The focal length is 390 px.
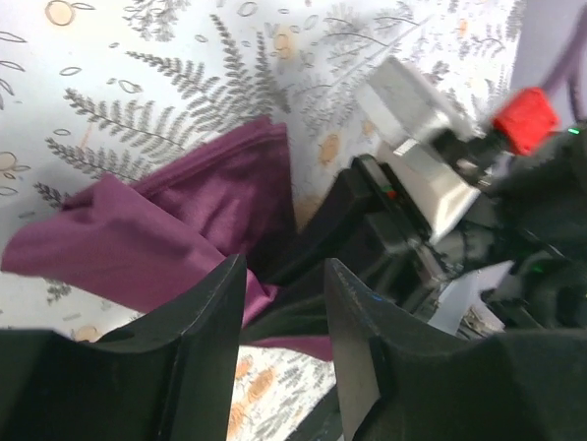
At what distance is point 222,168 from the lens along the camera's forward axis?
0.206 meters

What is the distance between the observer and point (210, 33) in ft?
0.567

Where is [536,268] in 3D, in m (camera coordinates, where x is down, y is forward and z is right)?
(0.029, 0.236, 0.148)

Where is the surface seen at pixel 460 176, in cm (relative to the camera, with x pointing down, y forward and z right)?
(-1.7, 15.4, 6.7)

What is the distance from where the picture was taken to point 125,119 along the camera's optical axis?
160mm

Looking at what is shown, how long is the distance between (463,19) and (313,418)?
1.386 feet

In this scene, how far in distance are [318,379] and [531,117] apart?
0.326 metres

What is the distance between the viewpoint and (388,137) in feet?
0.474

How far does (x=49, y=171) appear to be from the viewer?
0.146 m

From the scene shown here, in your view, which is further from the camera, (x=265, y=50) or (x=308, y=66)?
(x=308, y=66)

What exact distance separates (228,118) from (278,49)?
47 millimetres

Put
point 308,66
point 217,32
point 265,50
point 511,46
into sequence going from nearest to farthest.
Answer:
point 217,32 < point 265,50 < point 308,66 < point 511,46

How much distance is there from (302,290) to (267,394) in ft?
0.540

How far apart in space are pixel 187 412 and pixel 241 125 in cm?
16.1

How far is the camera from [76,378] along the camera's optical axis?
3.8cm

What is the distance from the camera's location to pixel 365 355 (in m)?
0.071

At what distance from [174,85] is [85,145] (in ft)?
0.152

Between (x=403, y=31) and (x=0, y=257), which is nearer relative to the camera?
(x=0, y=257)

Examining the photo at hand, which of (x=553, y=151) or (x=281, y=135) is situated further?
(x=281, y=135)

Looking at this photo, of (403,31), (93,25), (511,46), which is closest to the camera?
(93,25)

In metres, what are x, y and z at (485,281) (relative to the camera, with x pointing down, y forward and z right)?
(0.119, 0.758, 0.376)

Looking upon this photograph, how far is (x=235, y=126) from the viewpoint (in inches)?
7.96

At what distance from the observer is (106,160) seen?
0.161 meters
